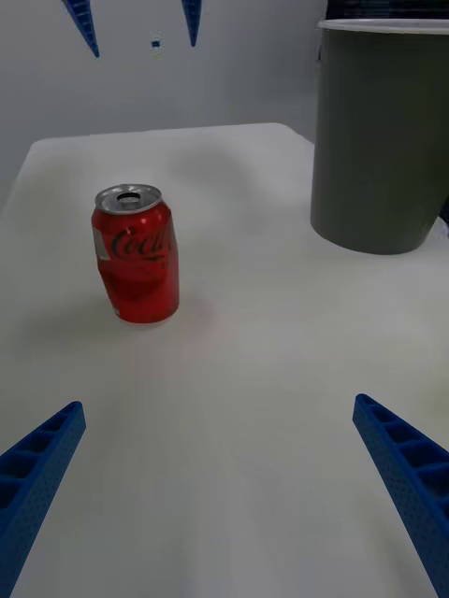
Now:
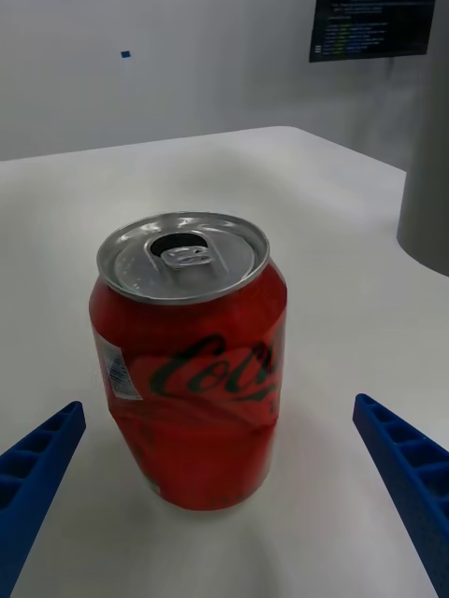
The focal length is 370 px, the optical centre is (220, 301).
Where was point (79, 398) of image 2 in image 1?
[86, 281]
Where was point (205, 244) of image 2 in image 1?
[138, 196]
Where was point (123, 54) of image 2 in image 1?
[153, 44]
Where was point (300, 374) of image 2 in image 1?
[209, 281]
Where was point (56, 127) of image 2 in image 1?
[89, 106]
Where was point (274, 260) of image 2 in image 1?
[221, 223]
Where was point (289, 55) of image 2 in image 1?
[304, 53]
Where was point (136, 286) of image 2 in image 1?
[107, 208]
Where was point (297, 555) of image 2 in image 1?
[176, 343]
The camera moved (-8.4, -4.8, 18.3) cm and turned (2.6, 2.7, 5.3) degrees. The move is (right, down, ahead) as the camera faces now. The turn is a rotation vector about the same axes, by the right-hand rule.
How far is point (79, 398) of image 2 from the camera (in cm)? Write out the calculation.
In image 1: (86, 281)
Lens distortion: small
With the camera's turn undone = (86, 281) rotated by (-2.6, -2.7, -5.3) degrees = (66, 311)
Parallax in y = 311 − 398 = -87 px
Pixels from centre = 311 − 301 = 10 px
Depth = (focal length × move down − pixels from centre × move ahead) ÷ parallax = (370 × (-4.8) − 10 × 18.3) ÷ (-87) = (-1776 − 183) ÷ (-87) = -1959 ÷ (-87) = 22.5 cm
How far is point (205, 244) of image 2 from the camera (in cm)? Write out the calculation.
In image 1: (138, 196)
Lens distortion: small
With the camera's turn undone = (138, 196) rotated by (-2.6, -2.7, -5.3) degrees = (112, 222)
Parallax in x = 112 − 205 = -93 px
Pixels from centre = 112 − 220 = -108 px
Depth = (focal length × move right − pixels from centre × move ahead) ÷ parallax = (370 × (-8.4) − (-108) × 18.3) ÷ (-93) = (-3108 − (-1976.4)) ÷ (-93) = -1131.6 ÷ (-93) = 12.2 cm
